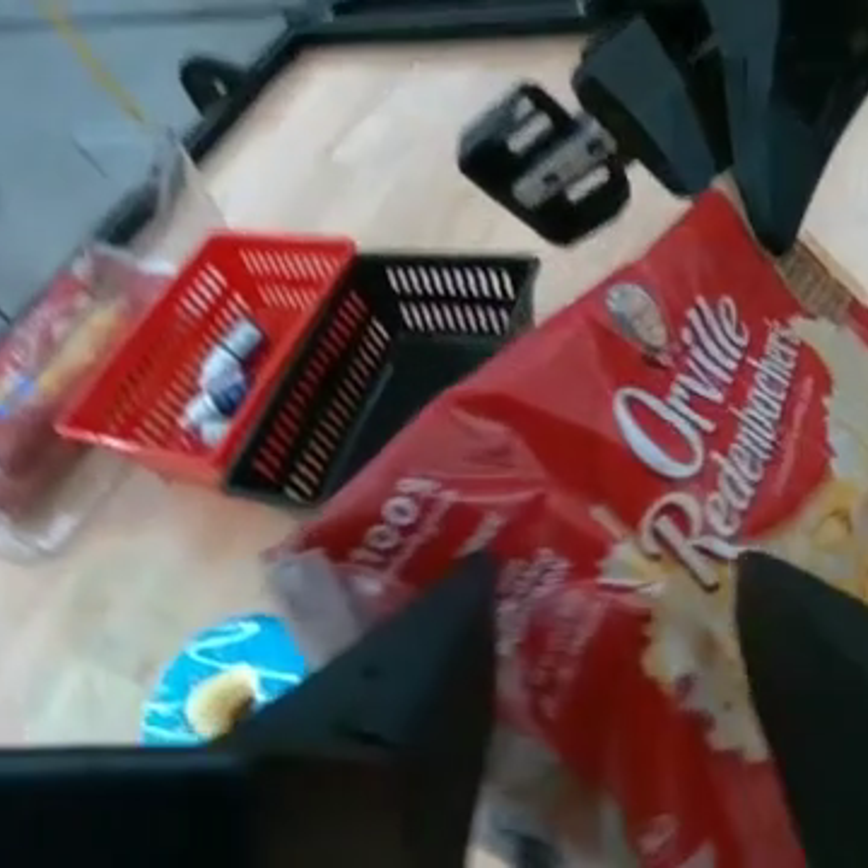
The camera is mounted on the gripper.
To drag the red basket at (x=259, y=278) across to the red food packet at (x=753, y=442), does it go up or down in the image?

down

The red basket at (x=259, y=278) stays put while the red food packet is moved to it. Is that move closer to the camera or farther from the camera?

farther

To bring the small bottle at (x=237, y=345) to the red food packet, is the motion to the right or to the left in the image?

right

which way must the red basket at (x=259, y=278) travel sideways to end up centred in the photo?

right

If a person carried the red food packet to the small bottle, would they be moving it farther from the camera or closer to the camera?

farther

